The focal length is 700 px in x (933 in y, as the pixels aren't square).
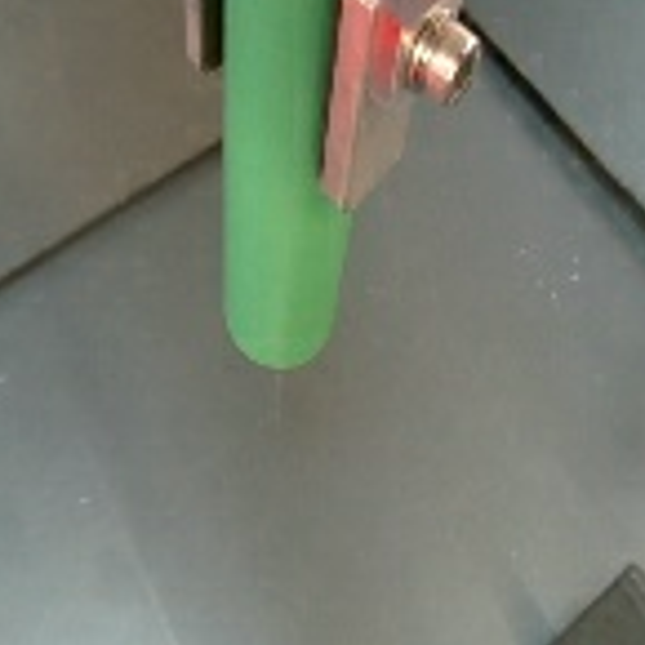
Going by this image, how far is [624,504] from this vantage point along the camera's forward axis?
288mm

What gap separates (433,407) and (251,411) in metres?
0.074

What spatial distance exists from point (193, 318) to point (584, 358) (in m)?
0.167

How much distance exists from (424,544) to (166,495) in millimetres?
98

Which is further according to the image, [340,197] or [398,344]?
[398,344]

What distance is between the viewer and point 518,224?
1.093 ft

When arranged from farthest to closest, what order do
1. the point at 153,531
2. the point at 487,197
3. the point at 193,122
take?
the point at 487,197 → the point at 193,122 → the point at 153,531

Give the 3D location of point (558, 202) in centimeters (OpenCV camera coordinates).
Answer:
(11.1, -4.3, 34.1)

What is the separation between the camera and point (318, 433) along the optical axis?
0.283 m

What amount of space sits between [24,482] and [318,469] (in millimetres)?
113

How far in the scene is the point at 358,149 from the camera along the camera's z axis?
13.5 cm

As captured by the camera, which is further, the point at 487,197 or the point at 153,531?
the point at 487,197

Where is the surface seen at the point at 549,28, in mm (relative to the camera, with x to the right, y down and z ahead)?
(112, -110, 351)

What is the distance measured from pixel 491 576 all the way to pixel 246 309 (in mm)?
137

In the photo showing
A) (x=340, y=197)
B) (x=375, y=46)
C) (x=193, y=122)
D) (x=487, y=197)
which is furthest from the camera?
(x=487, y=197)

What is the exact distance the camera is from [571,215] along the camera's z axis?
0.339 metres

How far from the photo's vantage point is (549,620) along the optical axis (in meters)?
0.268

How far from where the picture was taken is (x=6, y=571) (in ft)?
0.812

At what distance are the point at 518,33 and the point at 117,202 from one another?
211 mm

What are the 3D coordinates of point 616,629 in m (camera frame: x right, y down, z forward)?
(0.094, 0.073, 0.242)

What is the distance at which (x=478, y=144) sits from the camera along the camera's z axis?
348 millimetres

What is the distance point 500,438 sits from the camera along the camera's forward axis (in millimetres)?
292
